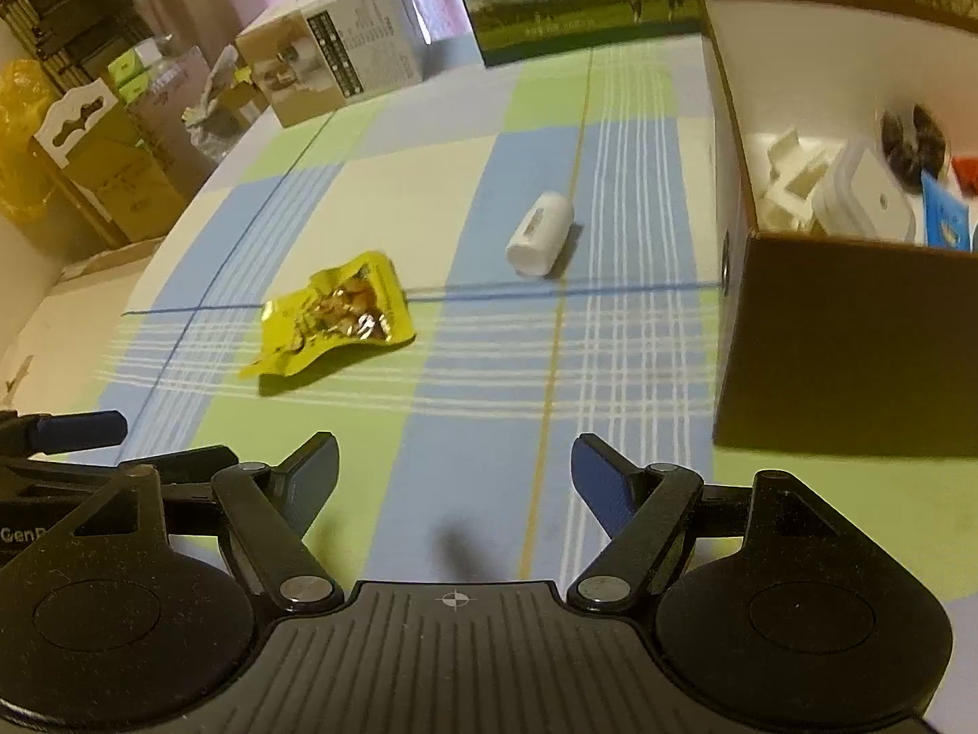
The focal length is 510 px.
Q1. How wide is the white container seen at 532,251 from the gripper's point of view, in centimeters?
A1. I'd estimate 2.7cm.

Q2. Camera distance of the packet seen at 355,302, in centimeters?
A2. Looks like 30.3cm.

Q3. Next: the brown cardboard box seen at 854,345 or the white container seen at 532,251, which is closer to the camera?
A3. The brown cardboard box, it seems.

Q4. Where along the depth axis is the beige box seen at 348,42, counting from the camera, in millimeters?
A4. It's about 479mm away.

